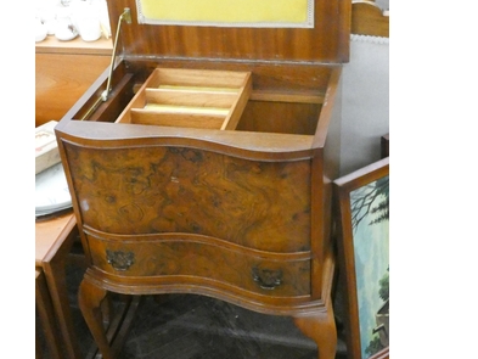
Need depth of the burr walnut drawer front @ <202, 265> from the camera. ~1.77 m.
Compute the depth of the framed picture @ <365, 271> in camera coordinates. ~1.94 m.
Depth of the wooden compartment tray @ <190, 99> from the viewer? ~1.81 m.
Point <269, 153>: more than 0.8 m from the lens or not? Yes.
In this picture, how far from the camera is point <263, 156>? ~1.56 m.
